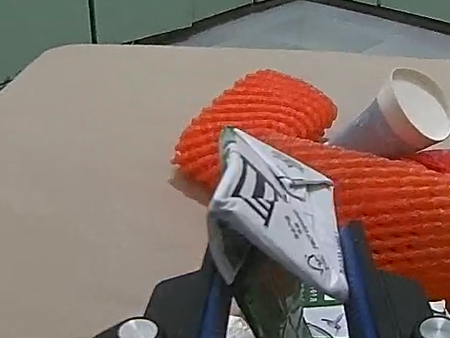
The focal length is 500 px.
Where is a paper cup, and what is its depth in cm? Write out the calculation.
Location: (406, 119)
Endpoints: (372, 102), (422, 149)
Size in the image = √((422 − 372)² + (149 − 102)²) = 69 px
Real size ≈ 3.9 cm
Depth = focal length × real size ÷ size in the image = 500 × 3.9 ÷ 69 = 28.3 cm
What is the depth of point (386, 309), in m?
0.09
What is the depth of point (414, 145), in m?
0.28
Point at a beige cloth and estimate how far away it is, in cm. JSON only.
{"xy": [42, 226], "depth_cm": 26.8}
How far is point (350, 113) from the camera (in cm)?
42.0
